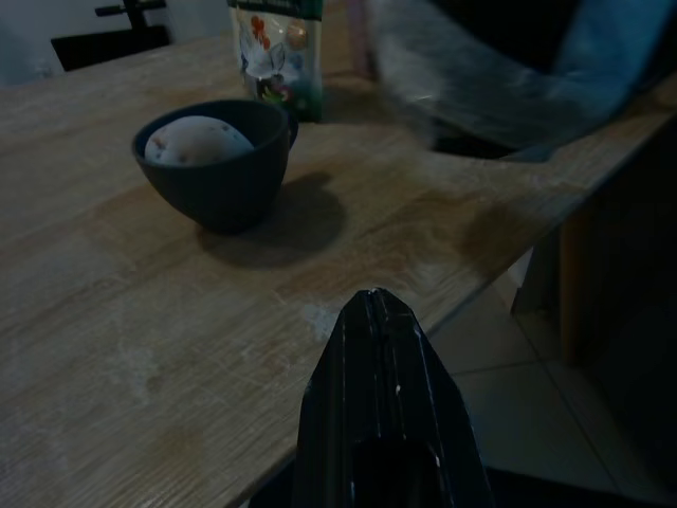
Input: Give the depth of the spot at pixel (374,197) relative to the camera.
A. 583 millimeters B. 323 millimeters
Output: B
Input: Give the depth of the spot at pixel (422,234) relative to the camera.
A. 141 millimeters B. 576 millimeters C. 285 millimeters
Output: C
Input: Give the depth of the spot at pixel (24,298) relative to the camera.
A. 885 millimeters B. 264 millimeters C. 483 millimeters D. 144 millimeters
Output: B
Input: Give the depth of the spot at pixel (412,331) relative to the camera.
A. 85 millimeters B. 162 millimeters
Output: A
